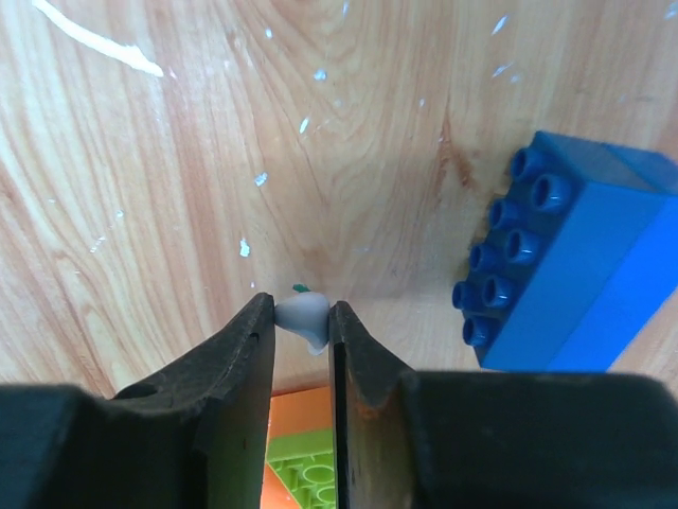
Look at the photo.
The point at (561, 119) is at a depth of 5 inches.
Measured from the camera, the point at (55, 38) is 4 inches away.
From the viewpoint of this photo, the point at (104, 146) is 5 inches away.
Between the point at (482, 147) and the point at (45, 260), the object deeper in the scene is the point at (45, 260).
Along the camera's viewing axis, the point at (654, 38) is 5 inches out.
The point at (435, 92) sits 5 inches from the camera.
